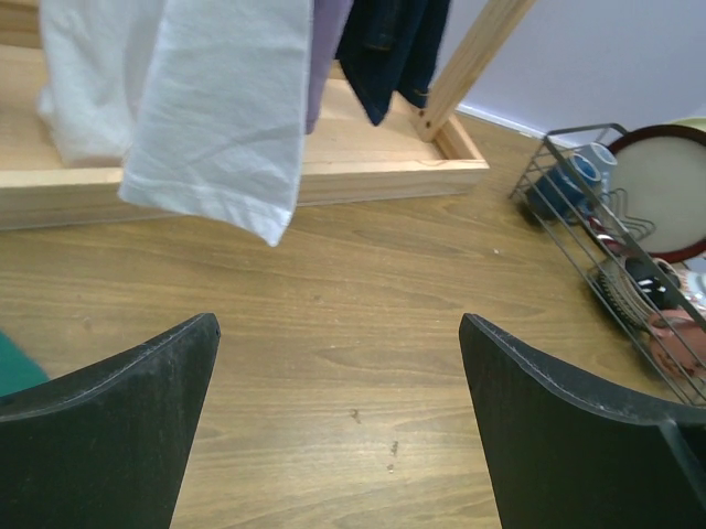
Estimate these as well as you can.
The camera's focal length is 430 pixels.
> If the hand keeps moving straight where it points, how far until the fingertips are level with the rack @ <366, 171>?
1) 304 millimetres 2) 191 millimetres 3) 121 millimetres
1
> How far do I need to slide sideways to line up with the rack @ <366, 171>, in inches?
right 0.7 inches
